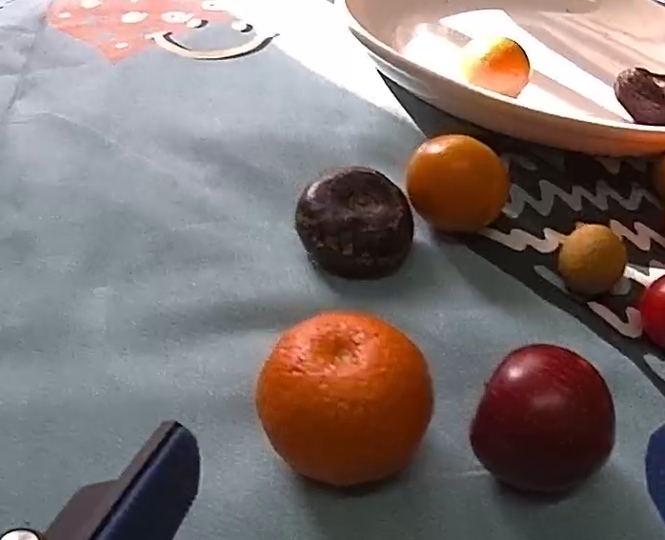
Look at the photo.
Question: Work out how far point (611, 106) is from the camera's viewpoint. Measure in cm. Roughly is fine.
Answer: 29

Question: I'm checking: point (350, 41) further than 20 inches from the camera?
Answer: nope

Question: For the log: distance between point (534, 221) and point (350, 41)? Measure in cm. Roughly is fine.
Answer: 18

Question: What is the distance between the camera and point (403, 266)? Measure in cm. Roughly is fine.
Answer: 21

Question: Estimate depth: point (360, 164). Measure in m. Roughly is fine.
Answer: 0.25

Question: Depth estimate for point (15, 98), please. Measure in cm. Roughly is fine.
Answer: 28

